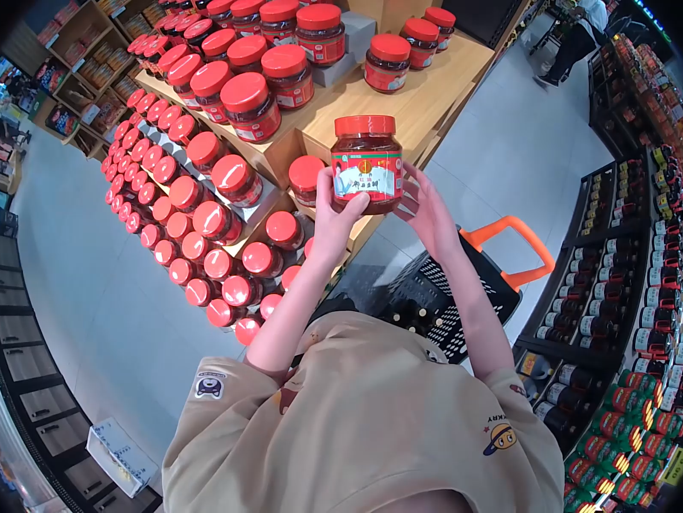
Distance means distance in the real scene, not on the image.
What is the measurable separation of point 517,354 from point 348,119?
1.720m

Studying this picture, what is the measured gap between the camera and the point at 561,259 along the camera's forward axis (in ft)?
4.531

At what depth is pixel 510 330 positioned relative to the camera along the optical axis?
1.466 m

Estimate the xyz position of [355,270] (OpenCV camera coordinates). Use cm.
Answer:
(7.8, 7.6, 142.7)

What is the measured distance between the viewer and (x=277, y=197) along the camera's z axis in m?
0.598

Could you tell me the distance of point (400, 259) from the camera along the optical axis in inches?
57.41

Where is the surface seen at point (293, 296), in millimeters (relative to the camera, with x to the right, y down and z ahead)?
(-62, 51, 333)

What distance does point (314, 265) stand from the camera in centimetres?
31.9

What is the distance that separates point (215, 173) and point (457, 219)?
139.1 cm

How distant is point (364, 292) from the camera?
140.8cm

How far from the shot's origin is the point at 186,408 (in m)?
0.208

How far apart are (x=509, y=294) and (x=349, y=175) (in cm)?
85.1

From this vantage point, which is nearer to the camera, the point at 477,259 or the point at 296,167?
the point at 296,167

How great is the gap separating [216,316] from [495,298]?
0.970 m

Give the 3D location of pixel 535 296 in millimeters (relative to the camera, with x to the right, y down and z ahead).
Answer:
(1391, 268, 1483)

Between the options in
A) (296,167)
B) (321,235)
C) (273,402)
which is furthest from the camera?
(296,167)

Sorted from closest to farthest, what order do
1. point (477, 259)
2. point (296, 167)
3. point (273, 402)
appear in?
point (273, 402), point (296, 167), point (477, 259)

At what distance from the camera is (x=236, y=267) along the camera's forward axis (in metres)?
0.635

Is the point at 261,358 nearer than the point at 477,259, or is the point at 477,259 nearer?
the point at 261,358

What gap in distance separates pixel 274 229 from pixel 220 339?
2.821ft

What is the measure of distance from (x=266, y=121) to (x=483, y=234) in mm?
681

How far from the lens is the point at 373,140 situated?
10.86 inches

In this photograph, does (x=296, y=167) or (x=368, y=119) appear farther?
(x=296, y=167)
